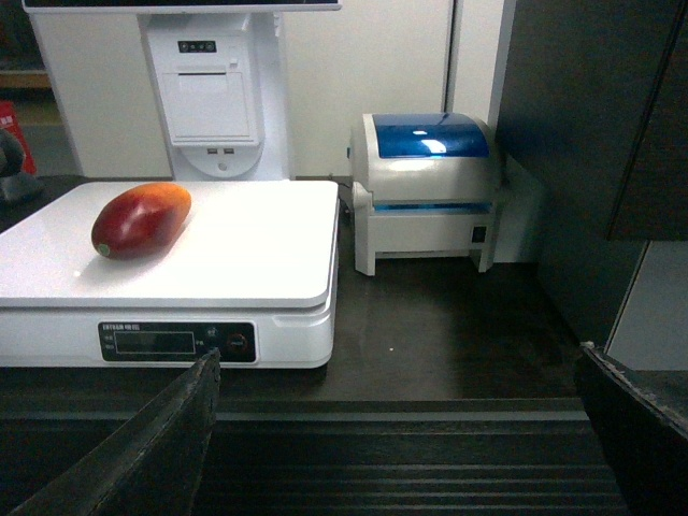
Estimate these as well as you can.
Not the pixel distance, the real one: how far is the surface at x=194, y=497 from the surface at x=505, y=99? Give it in inches.
19.7 inches.
Depth estimate for the surface at x=148, y=19, please. Give it in inches.
20.9 inches.
By what amount is the surface at x=505, y=99 deeper than the surface at x=606, y=323? Give it in inches.
3.9 inches.
What depth would a depth sensor at the camera report for the surface at x=363, y=304? Give it in inches.
19.6 inches.
Let me know the depth of the surface at x=194, y=497. Give it in inches.
3.5 inches.
